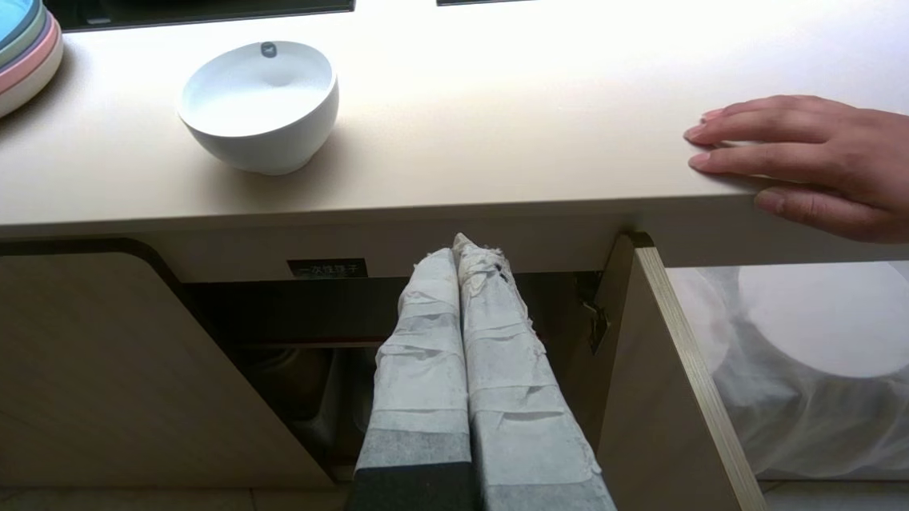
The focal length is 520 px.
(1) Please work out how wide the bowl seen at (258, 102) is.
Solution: My estimate is 11.1 cm.
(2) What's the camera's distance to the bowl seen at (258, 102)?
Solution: 41.2 cm, roughly.
